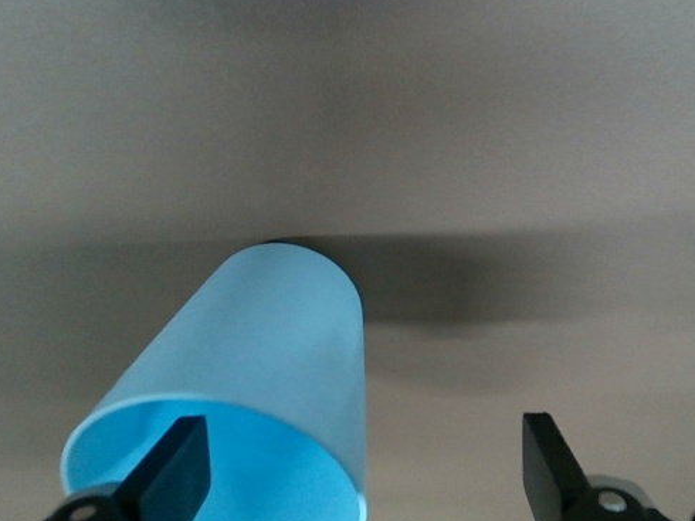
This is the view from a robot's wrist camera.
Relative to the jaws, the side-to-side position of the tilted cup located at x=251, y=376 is 0.025 m left.
